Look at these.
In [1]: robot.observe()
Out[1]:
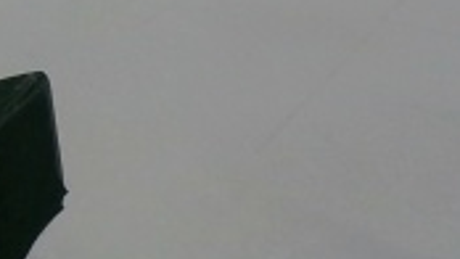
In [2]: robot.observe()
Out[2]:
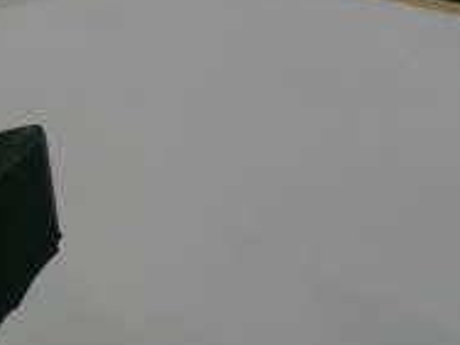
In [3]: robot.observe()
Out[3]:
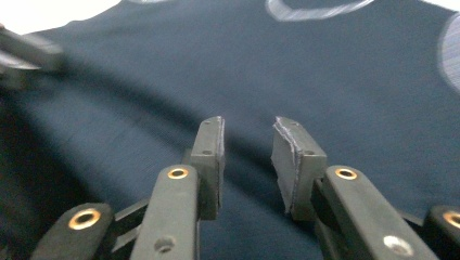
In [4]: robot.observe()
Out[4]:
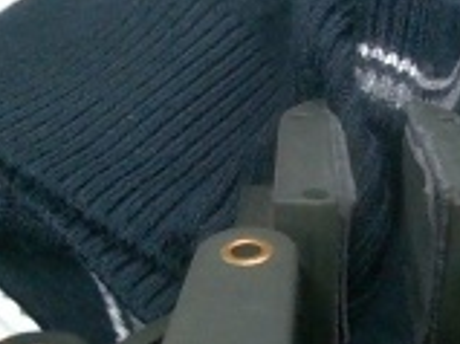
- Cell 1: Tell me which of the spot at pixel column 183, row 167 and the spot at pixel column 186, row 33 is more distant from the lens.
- The spot at pixel column 186, row 33 is the more distant one.
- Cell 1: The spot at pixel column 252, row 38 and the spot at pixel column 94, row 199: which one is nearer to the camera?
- The spot at pixel column 94, row 199, by the look of it.
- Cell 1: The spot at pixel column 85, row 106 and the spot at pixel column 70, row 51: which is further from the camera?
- The spot at pixel column 70, row 51 lies farther out.
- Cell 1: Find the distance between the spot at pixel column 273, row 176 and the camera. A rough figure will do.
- It's roughly 0.22 meters from the lens.
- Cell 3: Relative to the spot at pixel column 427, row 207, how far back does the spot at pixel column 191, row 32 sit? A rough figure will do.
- The gap is 0.16 meters.
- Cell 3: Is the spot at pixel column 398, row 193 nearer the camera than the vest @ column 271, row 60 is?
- yes
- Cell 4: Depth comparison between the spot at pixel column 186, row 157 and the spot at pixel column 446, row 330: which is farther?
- Looks like the spot at pixel column 186, row 157.
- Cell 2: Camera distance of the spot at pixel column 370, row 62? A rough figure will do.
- Approximately 0.34 meters.
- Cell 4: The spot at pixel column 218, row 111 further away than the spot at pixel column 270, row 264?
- yes
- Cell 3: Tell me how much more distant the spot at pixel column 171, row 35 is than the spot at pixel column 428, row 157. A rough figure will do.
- Around 0.14 meters, I think.
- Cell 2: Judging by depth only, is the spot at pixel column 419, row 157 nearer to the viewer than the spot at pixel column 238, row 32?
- yes
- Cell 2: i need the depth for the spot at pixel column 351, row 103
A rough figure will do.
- Roughly 0.30 meters from the viewpoint.
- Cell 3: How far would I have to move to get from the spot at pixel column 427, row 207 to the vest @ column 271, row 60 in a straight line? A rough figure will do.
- About 0.17 meters apart.
